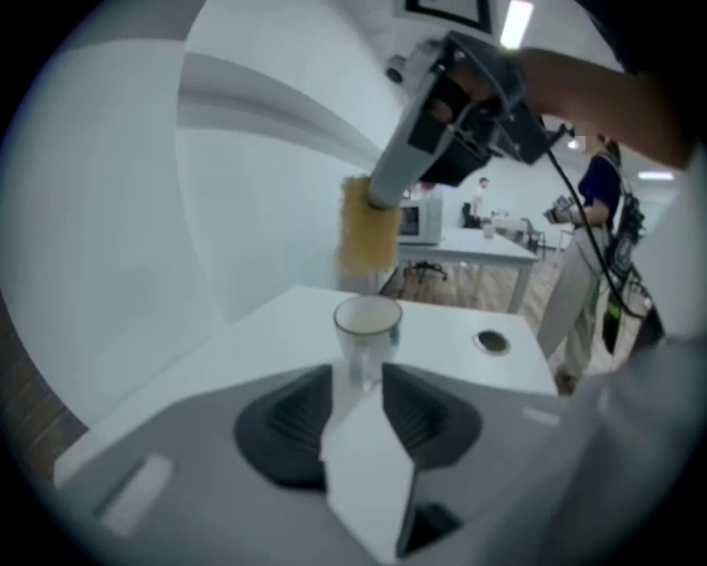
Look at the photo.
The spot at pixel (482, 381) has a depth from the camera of 0.173 m.
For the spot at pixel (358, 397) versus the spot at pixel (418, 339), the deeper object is the spot at pixel (418, 339).
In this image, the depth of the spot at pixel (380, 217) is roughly 0.133 m.
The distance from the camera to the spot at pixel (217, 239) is 0.415 m.
